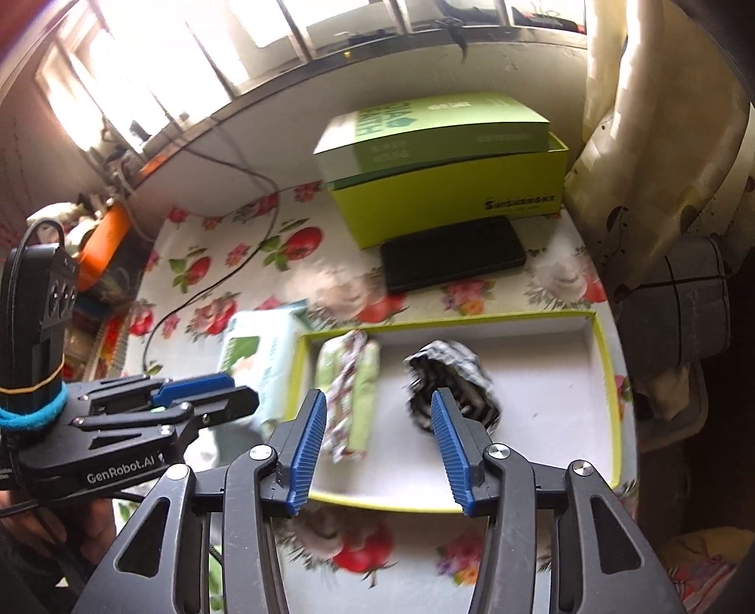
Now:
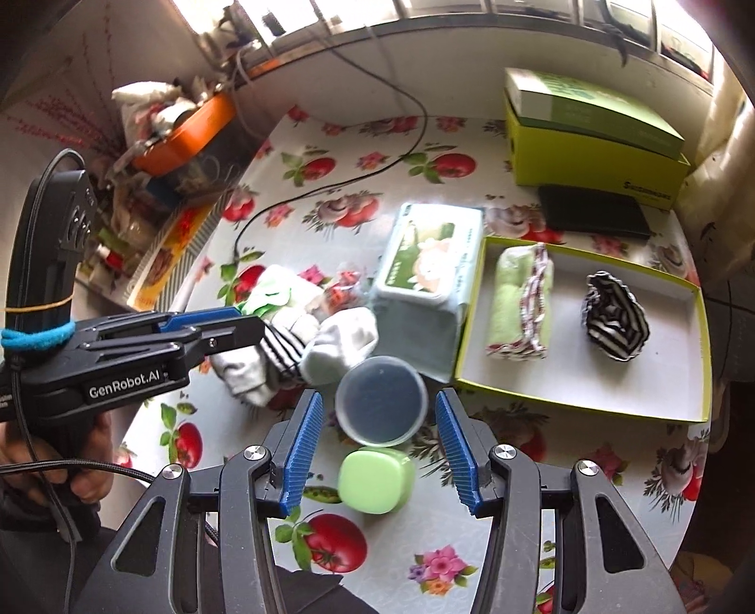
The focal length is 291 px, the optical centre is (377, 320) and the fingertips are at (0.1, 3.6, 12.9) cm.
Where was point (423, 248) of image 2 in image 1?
[236, 369]
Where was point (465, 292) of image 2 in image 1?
[273, 407]
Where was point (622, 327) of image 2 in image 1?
[463, 407]
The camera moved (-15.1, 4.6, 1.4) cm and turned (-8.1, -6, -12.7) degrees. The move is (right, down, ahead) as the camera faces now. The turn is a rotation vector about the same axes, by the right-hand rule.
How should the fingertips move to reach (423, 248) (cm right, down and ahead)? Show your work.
In image 1: (236, 369)
Lens distortion: too large to triangulate
Estimated depth ≈ 24.9 cm
Right of the camera ≈ 4.1 cm
Down from the camera ≈ -6.4 cm
From the fingertips = (right, down, depth) − fingertips = (4.1, -6.4, 24.9) − (0.1, 3.6, 12.9) = (4.0, -10.0, 12.0) cm
If I closed now, would that point be between the fingertips? no
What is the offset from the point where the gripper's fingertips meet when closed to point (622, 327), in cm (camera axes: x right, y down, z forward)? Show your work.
In image 1: (463, 407)
Lens distortion: too large to triangulate
Estimated depth ≈ 19.6 cm
Right of the camera ≈ 22.5 cm
Down from the camera ≈ 0.6 cm
From the fingertips = (right, down, depth) − fingertips = (22.5, 0.6, 19.6) − (0.1, 3.6, 12.9) = (22.4, -3.0, 6.7) cm
If I closed now, would that point be between the fingertips? no
